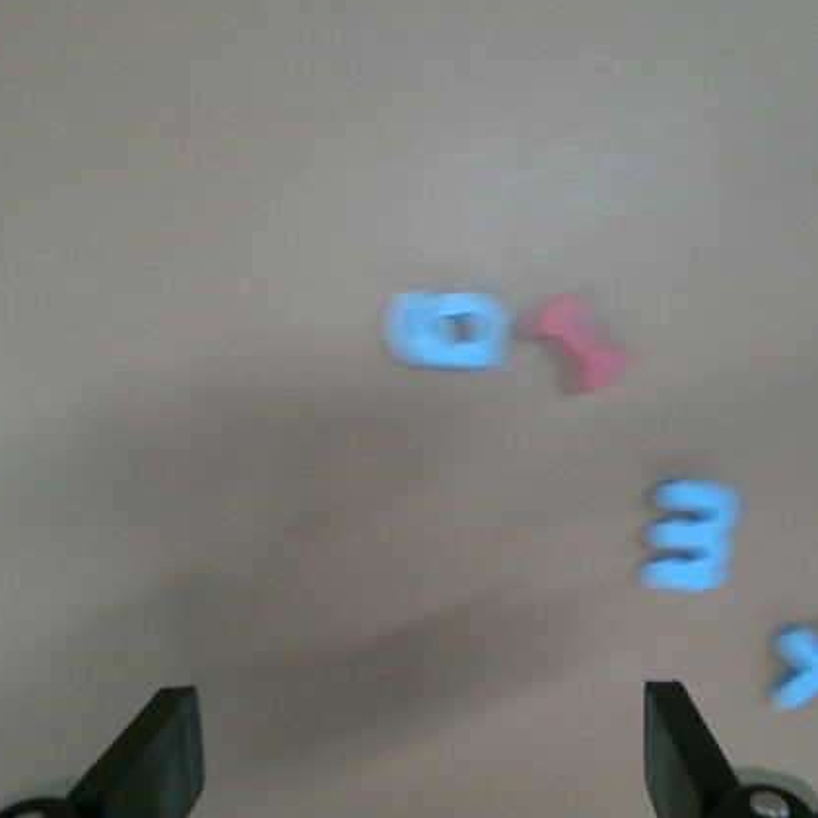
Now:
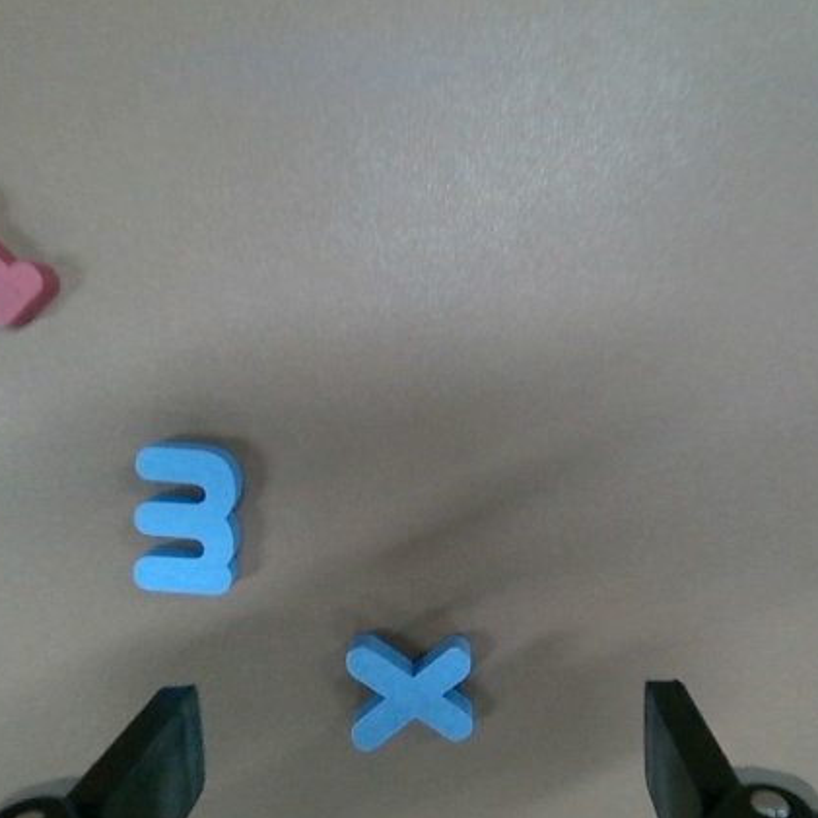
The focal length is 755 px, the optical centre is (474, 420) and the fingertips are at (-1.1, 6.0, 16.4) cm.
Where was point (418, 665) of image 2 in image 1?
out of view
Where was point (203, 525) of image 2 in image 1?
[705, 539]
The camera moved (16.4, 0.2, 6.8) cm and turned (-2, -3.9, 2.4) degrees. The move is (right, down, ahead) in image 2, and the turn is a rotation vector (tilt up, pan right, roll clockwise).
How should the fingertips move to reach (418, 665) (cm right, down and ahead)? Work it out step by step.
Match in image 1: out of view, so can't triangulate
Estimated depth ≈ 19.3 cm
Right of the camera = (x - centre x) * depth / focal length = (418 - 474) * 19.3 / 755 = -1.4 cm
Down from the camera = (y - centre y) * depth / focal length = (665 - 420) * 19.3 / 755 = 6.3 cm
From the fingertips = (right, down, depth) - fingertips = (-1.4, 6.3, 19.3) - (-1.1, 6.0, 16.4) = (-0.3, 0.3, 2.9) cm
Between the fingers? no
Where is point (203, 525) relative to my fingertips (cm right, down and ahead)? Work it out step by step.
Match in image 1: (705, 539)
Lens distortion: small
Without the rotation = (705, 539) rotated by (2, 3.9, -2.4) degrees = (766, 504)
Shift in x = 766 - 203 = 563 px
Pixels from centre = 766 - 474 = 292 px
Depth = (focal length * move right - pixels from centre * move ahead) / shift = (755 * 16.4 - 292 * 6.8) / 563 = (12382 - 1985.6) / 563 = 10396.4 / 563 = 18.5 cm
Right of the camera = (x - centre x) * depth / focal length = (203 - 474) * 18.5 / 755 = -6.6 cm
Down from the camera = (y - centre y) * depth / focal length = (525 - 420) * 18.5 / 755 = 2.6 cm
From the fingertips = (right, down, depth) - fingertips = (-6.6, 2.6, 18.5) - (-1.1, 6.0, 16.4) = (-5.5, -3.4, 2.1) cm
Between the fingers? no
